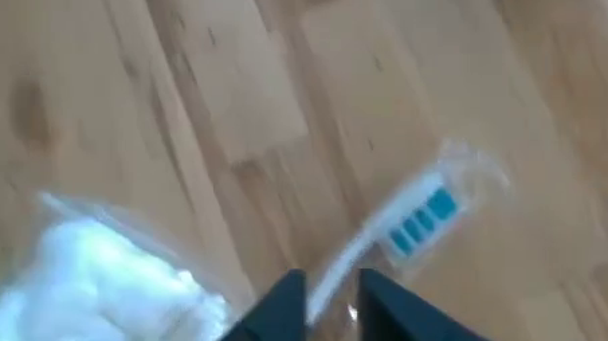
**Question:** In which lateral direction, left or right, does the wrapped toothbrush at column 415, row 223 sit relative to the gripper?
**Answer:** right

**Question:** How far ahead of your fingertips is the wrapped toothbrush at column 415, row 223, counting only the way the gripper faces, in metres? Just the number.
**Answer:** 0.049

